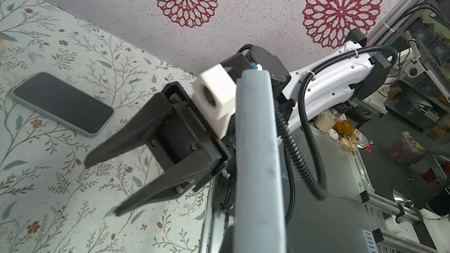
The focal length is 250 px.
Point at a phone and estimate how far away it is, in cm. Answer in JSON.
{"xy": [44, 94], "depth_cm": 45.2}
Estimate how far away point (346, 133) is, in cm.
98.5
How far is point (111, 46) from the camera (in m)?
0.63
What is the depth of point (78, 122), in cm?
45.1
